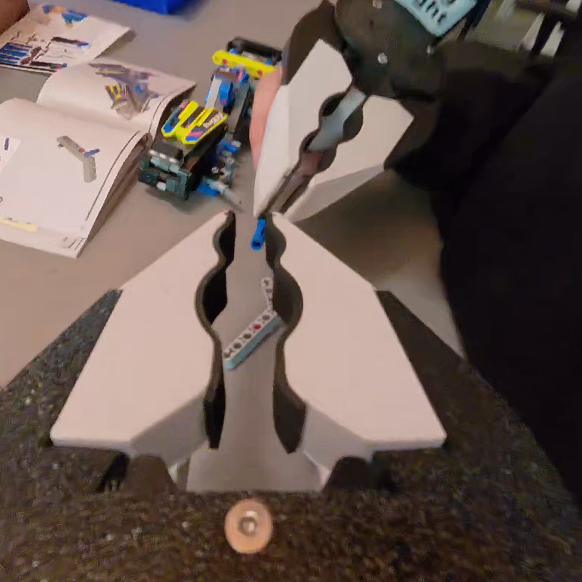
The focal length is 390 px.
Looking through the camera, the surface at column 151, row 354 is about three inches away.
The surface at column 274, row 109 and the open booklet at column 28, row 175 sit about seven inches from each other.
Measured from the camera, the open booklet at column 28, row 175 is nine inches away.
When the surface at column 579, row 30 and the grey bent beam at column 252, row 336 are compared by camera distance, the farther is the surface at column 579, row 30.
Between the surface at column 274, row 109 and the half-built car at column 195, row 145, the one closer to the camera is the surface at column 274, row 109.
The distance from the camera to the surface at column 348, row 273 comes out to four inches.
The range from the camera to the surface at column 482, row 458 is three inches.
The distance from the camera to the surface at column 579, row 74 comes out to nine inches.
